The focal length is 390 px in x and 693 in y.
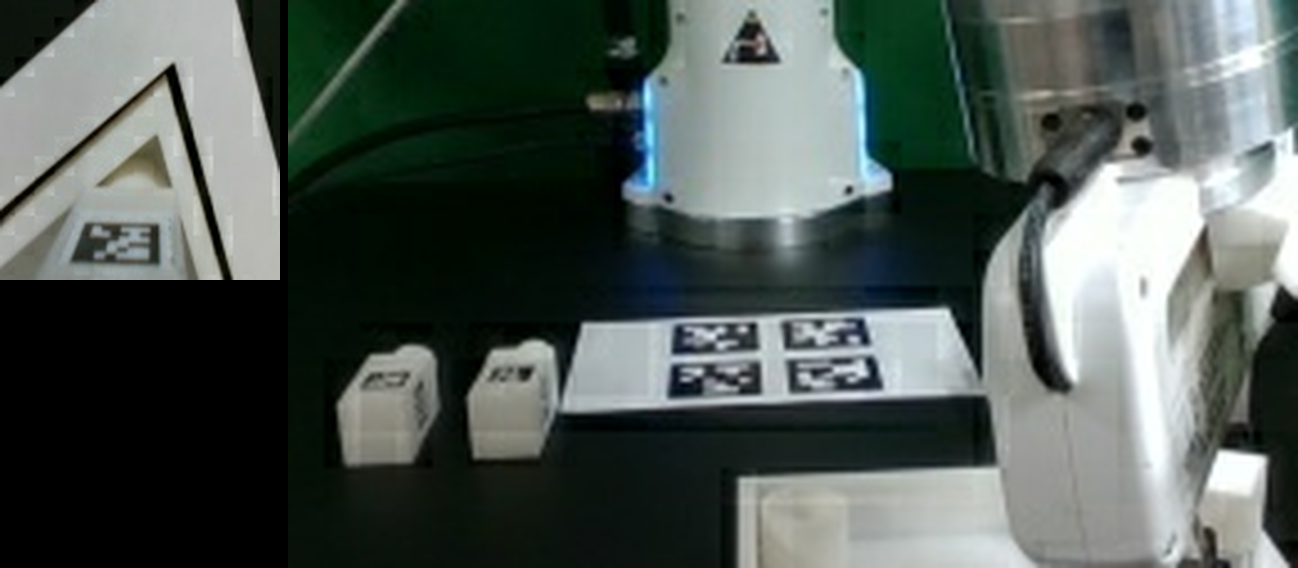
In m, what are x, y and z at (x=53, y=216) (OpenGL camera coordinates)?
(-0.027, -0.014, -0.122)

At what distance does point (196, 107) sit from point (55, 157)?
44 millimetres

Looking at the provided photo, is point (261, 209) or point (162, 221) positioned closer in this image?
point (162, 221)

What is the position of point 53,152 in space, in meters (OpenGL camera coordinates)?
(-0.027, -0.002, -0.120)

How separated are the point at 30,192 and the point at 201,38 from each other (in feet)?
0.19

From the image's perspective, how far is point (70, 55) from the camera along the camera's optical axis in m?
0.12

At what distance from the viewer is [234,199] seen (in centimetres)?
11.7

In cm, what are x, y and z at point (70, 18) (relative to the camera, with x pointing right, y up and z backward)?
(-2.6, 2.5, -14.5)

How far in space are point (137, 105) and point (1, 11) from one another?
6.3cm

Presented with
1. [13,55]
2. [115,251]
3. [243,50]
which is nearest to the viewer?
[115,251]

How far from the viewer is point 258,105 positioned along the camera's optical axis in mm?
115

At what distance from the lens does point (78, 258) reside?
0.07m

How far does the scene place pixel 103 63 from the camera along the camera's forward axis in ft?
0.38

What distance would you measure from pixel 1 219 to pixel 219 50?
0.243 ft

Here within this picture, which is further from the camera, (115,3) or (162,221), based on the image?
(115,3)

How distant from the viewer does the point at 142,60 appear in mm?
116

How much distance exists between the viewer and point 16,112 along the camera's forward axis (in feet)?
0.39

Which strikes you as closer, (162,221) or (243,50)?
(162,221)

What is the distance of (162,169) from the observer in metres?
0.12

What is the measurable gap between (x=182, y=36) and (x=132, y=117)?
2.0 centimetres

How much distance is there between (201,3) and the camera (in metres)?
0.11

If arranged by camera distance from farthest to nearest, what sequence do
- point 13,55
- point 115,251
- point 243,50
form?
1. point 13,55
2. point 243,50
3. point 115,251
